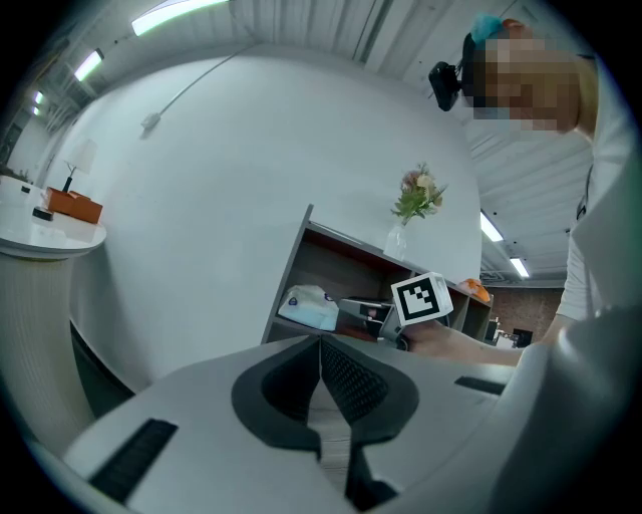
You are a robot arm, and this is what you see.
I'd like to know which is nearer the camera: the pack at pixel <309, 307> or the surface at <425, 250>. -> The pack at pixel <309, 307>
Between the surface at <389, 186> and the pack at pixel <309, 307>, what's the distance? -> 55.6 centimeters
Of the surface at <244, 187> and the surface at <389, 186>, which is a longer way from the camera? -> The surface at <389, 186>
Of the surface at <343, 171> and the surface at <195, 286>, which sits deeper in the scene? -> The surface at <343, 171>
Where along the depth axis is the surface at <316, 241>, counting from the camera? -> 42.0 centimeters
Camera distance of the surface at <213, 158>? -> 44.2 centimeters
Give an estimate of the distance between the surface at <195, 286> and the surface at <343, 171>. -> 65.7 centimeters
